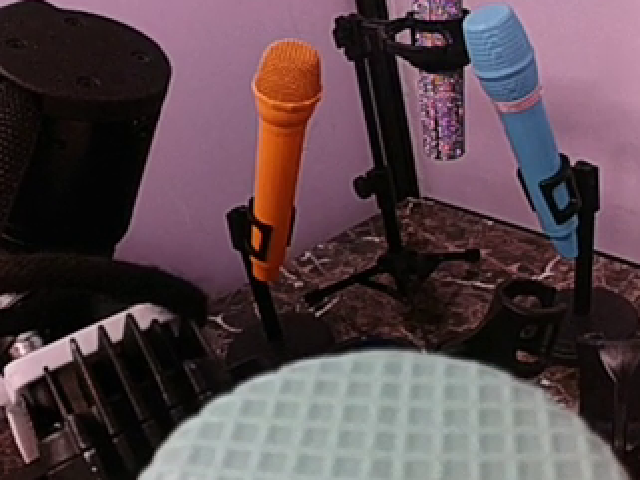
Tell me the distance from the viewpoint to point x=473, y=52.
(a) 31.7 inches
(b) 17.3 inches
b
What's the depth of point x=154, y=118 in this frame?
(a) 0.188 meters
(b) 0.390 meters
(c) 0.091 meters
a
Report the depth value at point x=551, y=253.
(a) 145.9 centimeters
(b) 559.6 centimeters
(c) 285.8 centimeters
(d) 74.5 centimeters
d
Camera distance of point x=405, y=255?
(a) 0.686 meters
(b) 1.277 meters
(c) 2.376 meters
a
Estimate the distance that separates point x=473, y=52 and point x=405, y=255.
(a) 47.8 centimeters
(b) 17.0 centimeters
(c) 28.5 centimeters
c
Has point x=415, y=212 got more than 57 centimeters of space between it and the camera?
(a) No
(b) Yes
b
